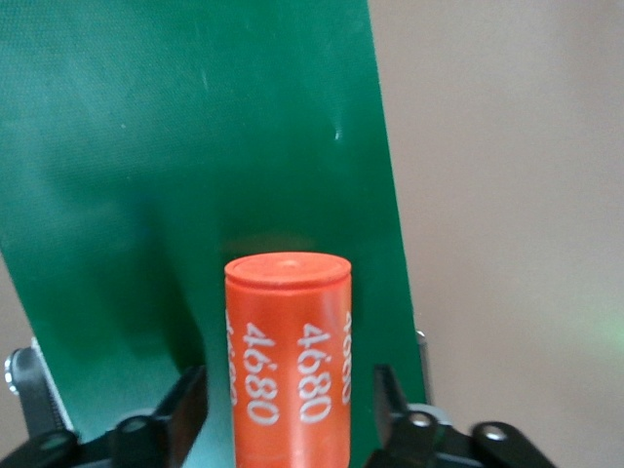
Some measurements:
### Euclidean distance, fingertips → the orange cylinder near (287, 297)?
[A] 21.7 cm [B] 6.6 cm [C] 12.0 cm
B

